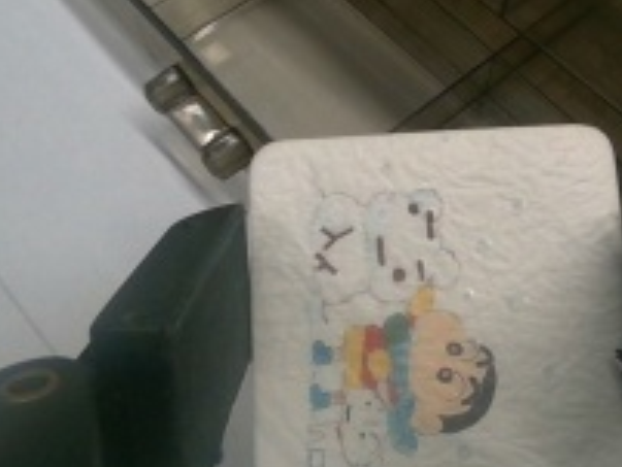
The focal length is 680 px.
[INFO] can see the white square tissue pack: yep
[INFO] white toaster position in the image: no white toaster visible
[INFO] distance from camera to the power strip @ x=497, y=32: not in this picture
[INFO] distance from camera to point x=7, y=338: 17 cm
